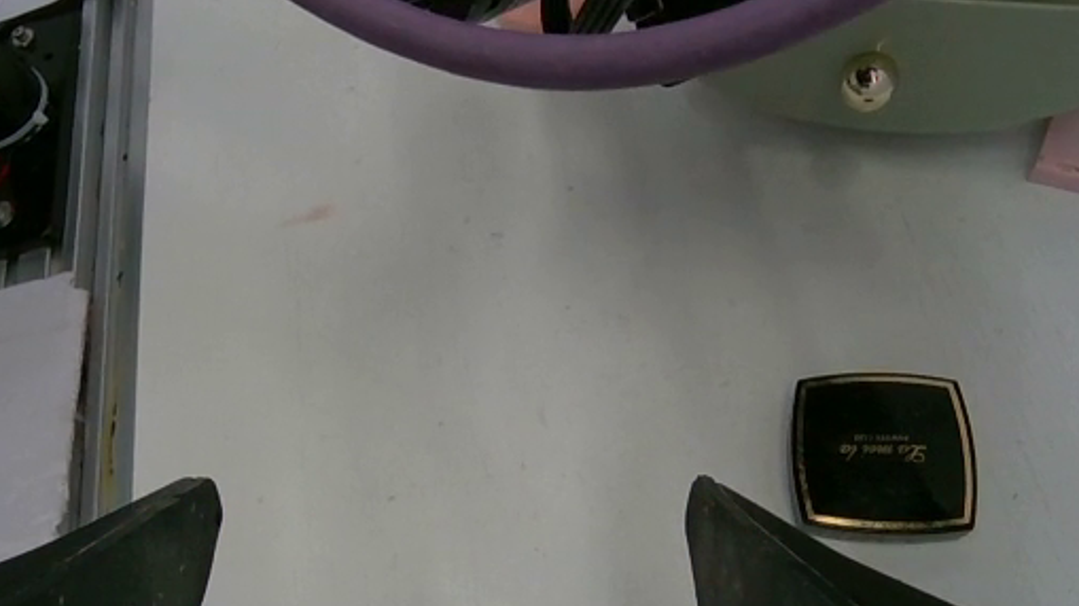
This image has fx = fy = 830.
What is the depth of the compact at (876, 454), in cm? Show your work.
True size ≈ 6.6 cm
Edge pixels: (793, 454), (974, 454)
Size in the image = 974 - 793 = 181 px
Distance from the camera = focal length * true size / size in the image = 830 * 6.6 / 181 = 30.3 cm
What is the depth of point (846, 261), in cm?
37.7
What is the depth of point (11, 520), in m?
0.422
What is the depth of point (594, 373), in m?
0.384
